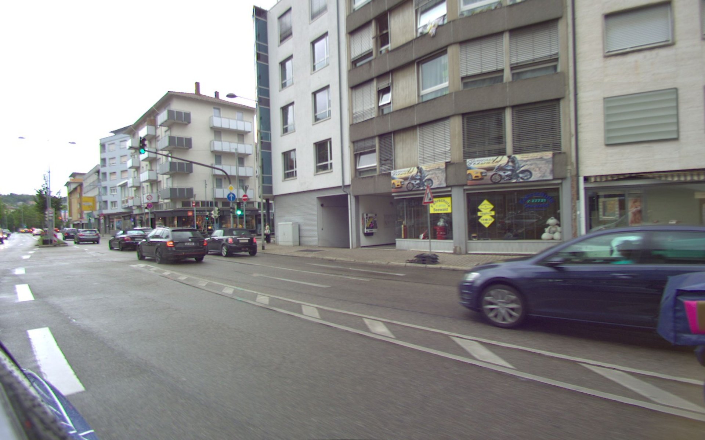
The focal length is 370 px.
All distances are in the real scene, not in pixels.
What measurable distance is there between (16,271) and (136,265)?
356 centimetres

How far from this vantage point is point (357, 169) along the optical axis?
19834 millimetres

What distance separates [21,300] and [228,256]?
10.0 m

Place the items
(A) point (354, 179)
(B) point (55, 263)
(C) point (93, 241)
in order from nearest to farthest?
(B) point (55, 263)
(A) point (354, 179)
(C) point (93, 241)

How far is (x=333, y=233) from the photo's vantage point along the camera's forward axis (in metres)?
23.2

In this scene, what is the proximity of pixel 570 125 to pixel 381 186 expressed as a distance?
322 inches

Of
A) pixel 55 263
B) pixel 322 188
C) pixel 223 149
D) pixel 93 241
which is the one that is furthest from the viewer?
pixel 223 149

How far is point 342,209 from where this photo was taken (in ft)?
78.1

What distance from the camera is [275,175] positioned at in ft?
84.0

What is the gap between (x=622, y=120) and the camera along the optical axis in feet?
42.2

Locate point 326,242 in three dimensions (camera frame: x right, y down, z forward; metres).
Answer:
(-1.30, 1.44, 22.82)

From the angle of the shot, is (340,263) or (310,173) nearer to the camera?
(340,263)

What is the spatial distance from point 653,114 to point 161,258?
1834cm

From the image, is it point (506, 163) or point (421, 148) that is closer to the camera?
point (506, 163)

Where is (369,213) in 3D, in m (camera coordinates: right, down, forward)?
(1.22, -0.30, 20.11)

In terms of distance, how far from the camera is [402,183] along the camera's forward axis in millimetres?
16993

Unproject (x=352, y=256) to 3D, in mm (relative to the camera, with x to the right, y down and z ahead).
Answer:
(230, 1624, 16135)

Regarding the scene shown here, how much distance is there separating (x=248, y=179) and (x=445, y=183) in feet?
120

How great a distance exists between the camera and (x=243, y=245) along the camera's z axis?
58.1ft

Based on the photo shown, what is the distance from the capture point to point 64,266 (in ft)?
45.7

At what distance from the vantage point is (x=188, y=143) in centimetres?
4158

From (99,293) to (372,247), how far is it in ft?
42.9
